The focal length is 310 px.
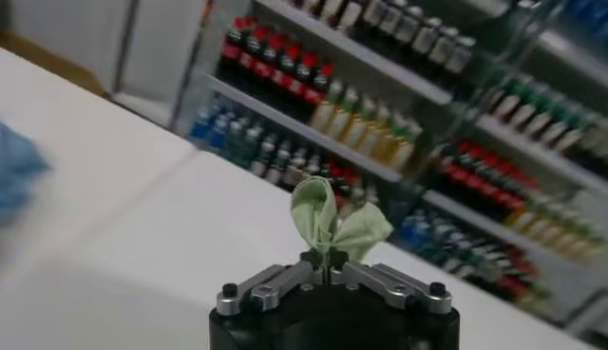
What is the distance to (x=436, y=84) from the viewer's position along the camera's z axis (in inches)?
47.81

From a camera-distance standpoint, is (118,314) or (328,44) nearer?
(118,314)

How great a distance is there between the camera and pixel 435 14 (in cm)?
133.7

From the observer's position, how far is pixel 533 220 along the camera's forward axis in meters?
1.347

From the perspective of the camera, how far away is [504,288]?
1.480m

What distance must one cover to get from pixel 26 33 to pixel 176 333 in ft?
8.023

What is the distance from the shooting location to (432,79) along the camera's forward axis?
1214 millimetres

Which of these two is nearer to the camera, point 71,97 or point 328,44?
point 71,97

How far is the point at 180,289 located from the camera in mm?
329

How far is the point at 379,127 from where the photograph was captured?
1264mm

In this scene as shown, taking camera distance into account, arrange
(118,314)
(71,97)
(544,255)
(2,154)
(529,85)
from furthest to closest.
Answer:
(544,255), (529,85), (71,97), (2,154), (118,314)

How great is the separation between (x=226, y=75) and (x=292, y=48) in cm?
27.9

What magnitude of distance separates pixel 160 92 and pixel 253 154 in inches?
39.49

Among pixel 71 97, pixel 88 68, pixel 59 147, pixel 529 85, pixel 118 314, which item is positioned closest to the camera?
pixel 118 314

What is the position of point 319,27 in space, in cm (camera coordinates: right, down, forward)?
(5.6, -54.6, 111.8)

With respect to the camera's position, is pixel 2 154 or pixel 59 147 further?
pixel 59 147

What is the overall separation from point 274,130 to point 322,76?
388mm

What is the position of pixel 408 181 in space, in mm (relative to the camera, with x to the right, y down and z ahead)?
(419, 4, 1253)

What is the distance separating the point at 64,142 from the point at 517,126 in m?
1.454

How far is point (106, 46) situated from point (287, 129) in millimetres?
1270

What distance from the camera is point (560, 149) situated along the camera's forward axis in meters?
1.263

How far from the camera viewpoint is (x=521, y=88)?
1199 mm

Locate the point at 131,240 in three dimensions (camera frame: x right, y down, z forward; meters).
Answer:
(-0.194, 0.067, 0.350)
